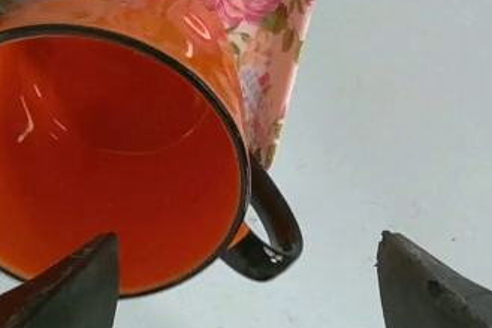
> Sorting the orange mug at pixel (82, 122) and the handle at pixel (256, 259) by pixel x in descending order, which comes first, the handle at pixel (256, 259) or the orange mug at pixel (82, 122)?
The handle
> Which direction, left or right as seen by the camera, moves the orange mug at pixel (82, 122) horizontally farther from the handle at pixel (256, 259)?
Left
